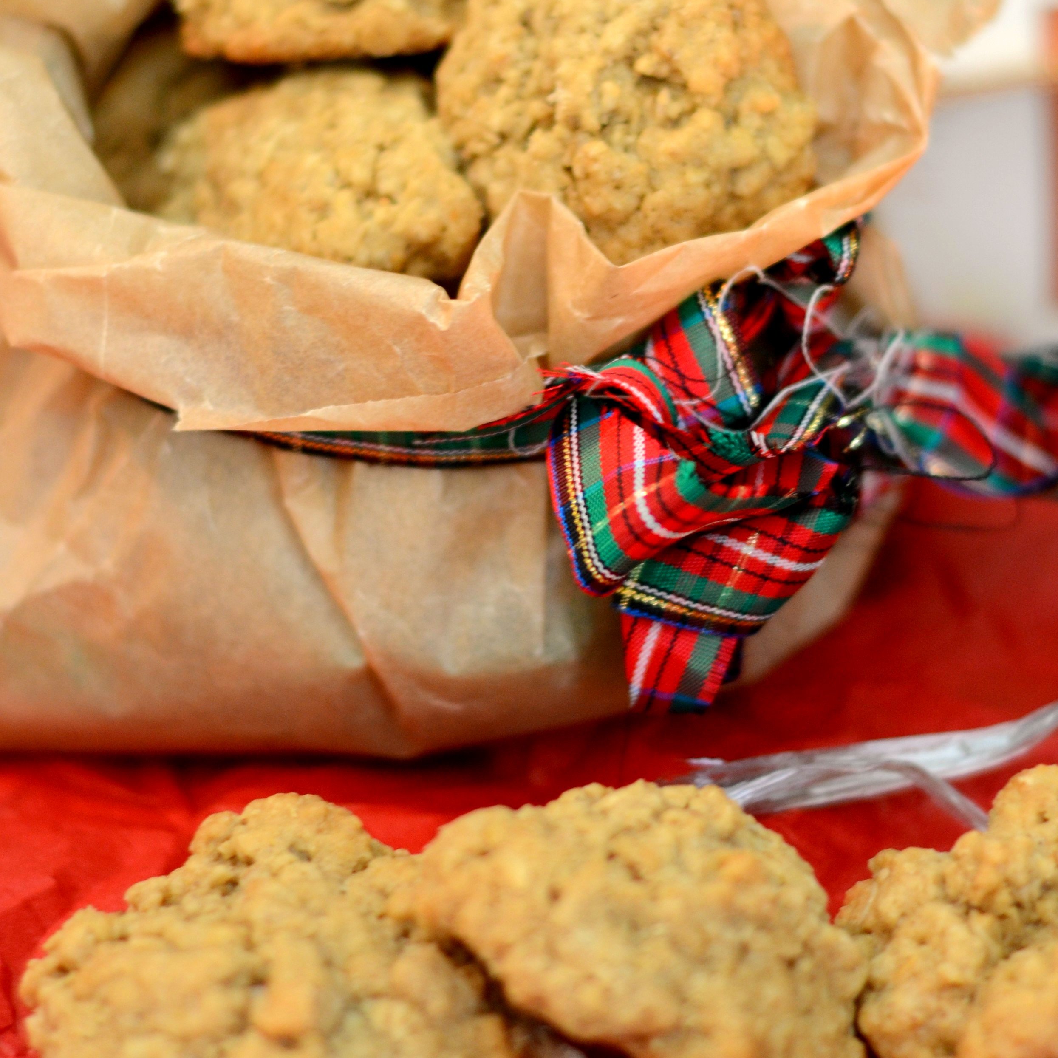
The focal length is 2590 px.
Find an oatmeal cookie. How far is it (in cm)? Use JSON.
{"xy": [265, 1016], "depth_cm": 34.0}
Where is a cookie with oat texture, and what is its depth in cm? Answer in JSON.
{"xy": [647, 930], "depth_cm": 34.3}
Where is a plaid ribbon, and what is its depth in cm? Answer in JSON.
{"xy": [770, 452], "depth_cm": 39.6}
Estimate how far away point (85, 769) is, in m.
0.441
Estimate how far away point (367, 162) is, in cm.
40.5
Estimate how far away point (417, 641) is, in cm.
40.8
